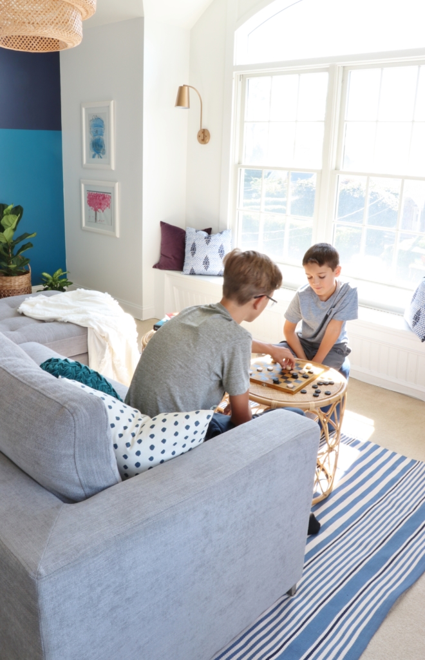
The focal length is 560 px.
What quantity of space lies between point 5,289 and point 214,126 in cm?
235

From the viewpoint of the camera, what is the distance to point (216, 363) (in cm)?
182

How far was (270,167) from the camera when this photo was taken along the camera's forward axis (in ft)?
15.3

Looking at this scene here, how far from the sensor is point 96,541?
48.5 inches

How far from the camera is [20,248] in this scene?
507 cm

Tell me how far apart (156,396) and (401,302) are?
2.73m

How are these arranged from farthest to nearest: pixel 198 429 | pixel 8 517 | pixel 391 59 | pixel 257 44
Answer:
pixel 257 44 > pixel 391 59 > pixel 198 429 > pixel 8 517

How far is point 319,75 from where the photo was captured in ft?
13.8

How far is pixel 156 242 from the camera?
519 centimetres

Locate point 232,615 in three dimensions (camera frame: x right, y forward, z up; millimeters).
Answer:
(59, 1702, -864)

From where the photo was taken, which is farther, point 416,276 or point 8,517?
point 416,276

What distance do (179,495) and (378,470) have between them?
1.75m

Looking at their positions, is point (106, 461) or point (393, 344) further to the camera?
point (393, 344)

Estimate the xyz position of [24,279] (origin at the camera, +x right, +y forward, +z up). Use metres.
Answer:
(-1.71, 5.11, 0.46)

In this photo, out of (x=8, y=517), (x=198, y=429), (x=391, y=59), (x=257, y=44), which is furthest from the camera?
(x=257, y=44)

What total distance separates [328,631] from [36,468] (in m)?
1.18

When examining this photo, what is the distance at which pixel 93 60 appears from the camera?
516cm

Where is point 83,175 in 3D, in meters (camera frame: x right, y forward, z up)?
(-1.28, 5.59, 1.53)

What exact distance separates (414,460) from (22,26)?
2827 millimetres

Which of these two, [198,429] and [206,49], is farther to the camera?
[206,49]

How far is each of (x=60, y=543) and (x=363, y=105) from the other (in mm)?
3762

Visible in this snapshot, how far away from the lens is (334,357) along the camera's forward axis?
303 centimetres

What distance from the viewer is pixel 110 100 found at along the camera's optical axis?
504cm
